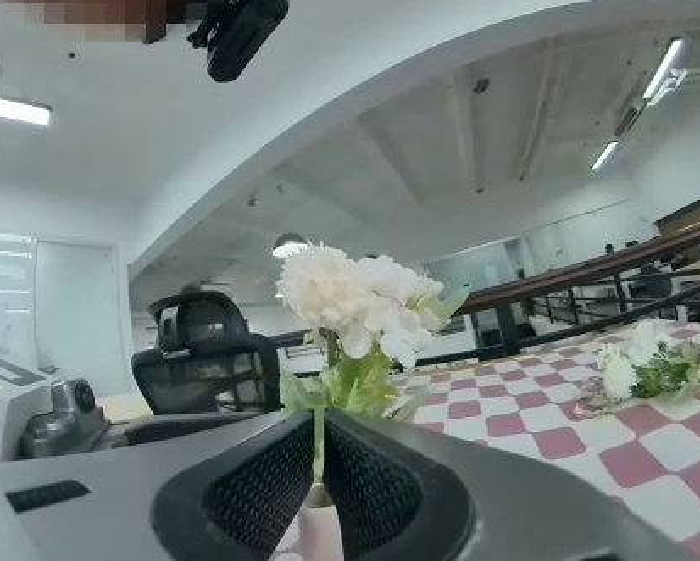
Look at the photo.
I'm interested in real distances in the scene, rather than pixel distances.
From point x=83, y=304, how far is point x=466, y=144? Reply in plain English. About 6.62 m apart.
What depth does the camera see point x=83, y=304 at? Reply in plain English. That's 2.21 m.
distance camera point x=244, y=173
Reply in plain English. The depth is 1.92 m.
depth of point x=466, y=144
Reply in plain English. Point x=466, y=144 sits about 4.42 m away.
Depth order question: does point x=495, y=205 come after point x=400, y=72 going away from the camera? yes
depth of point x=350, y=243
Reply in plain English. Close to 7.89 m.
